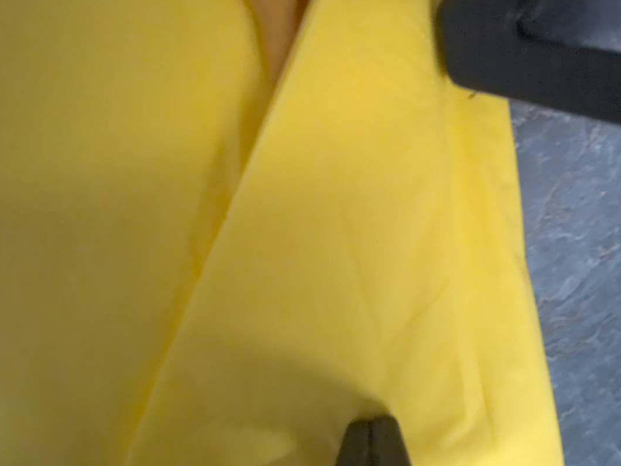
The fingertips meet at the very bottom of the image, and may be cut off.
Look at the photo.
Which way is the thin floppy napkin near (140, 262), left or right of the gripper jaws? left
